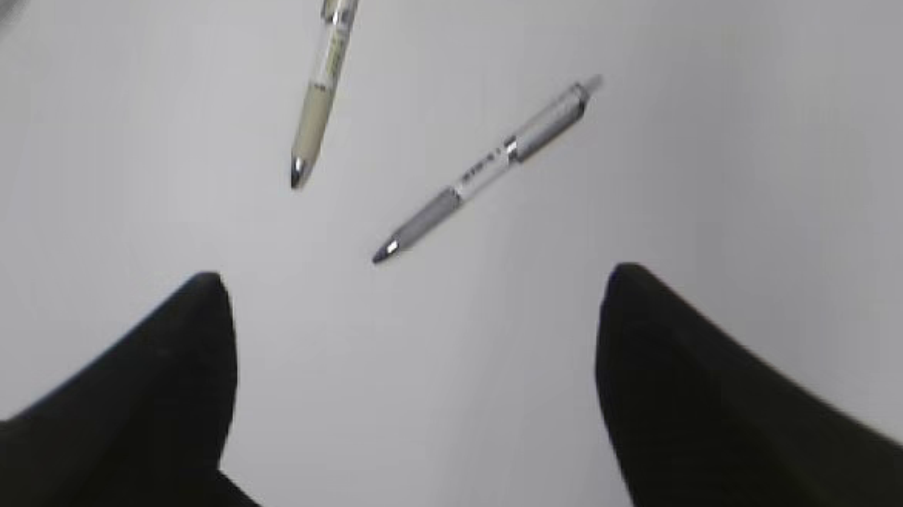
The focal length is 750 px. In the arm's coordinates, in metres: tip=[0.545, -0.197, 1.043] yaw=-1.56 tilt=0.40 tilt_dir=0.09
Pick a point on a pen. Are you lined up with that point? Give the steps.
Pen: pixel (520, 147)
Where the gripper would land: (427, 207)
Gap right in the image ≈ 0.045 m
Gap up in the image ≈ 0.030 m
Image right, in the arm's axes = (cos(yaw), sin(yaw)) = (cos(-1.56), sin(-1.56)) = (0.011, -1.000)
Image up, in the arm's axes = (-sin(yaw), cos(yaw)) = (1.000, 0.011)
Move = gap right × image right + gap up × image up = 0.045 × (0.011, -1.000) + 0.030 × (1.000, 0.011) = (0.030, -0.045) m
New position = tip + move = (0.545, -0.197) + (0.030, -0.045) = (0.575, -0.242) m
Length of the move = √(0.030² + (-0.045)²) = 0.054 m
Lined up (within 0.02 m)? 0.054 ≥ 0.02, so no
